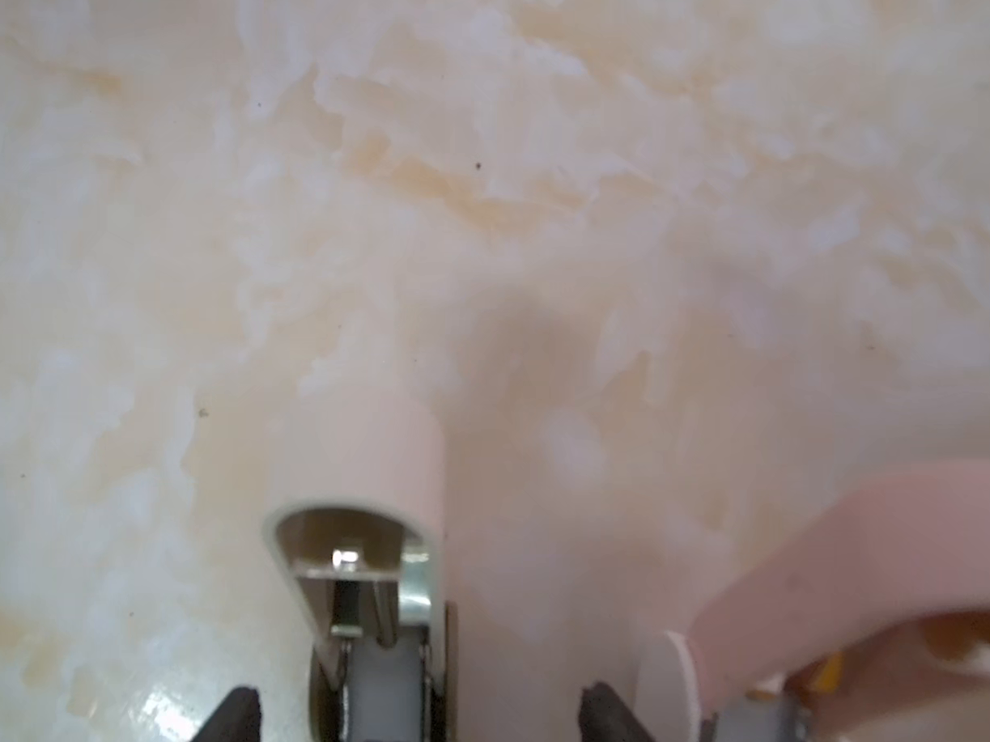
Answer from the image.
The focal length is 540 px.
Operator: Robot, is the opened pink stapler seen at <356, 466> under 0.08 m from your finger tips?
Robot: yep
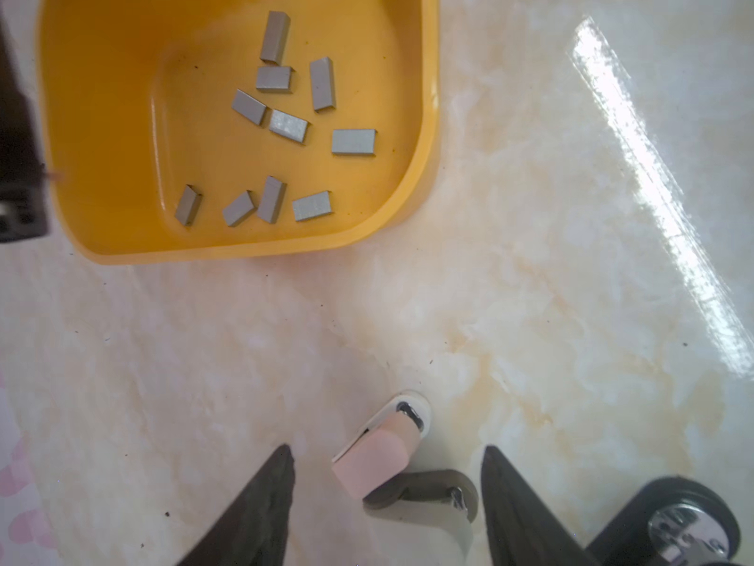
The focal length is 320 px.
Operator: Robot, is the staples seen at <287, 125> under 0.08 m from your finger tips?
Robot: nope
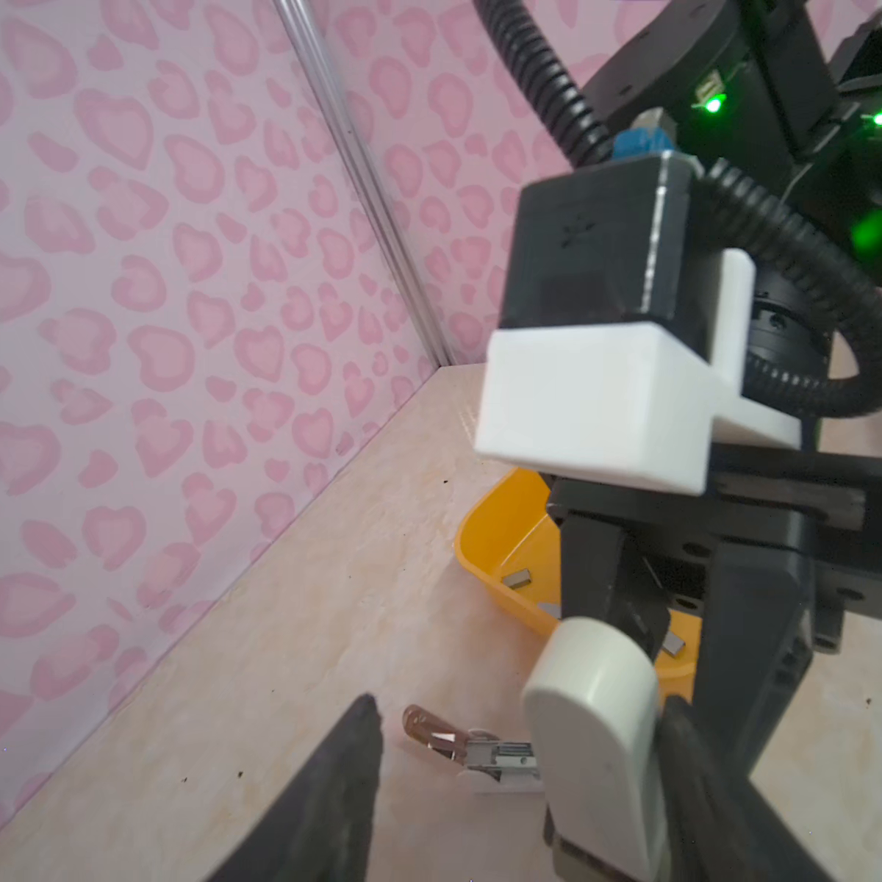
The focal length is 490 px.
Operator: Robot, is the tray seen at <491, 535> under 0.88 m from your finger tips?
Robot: yep
